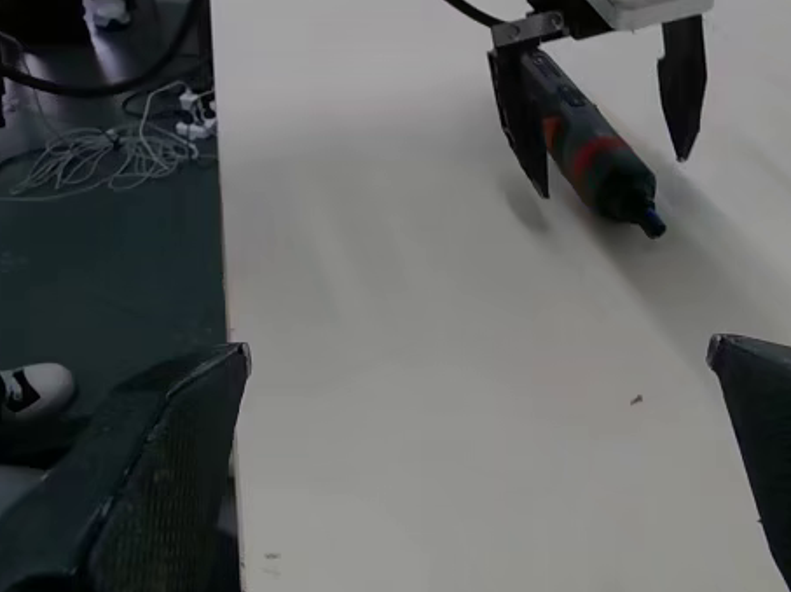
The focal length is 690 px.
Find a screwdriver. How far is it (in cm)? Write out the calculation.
Location: (617, 185)
Opposite edges: (560, 171), (611, 129)
Apparent size = √((611 - 560)² + (171 - 129)²) = 66 px
Physical size ≈ 3.3 cm
Depth = focal length × physical size / apparent size = 690 × 3.3 / 66 = 34.5 cm
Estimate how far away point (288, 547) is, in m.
0.261
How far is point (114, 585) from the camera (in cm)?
6.1
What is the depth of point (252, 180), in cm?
40.8
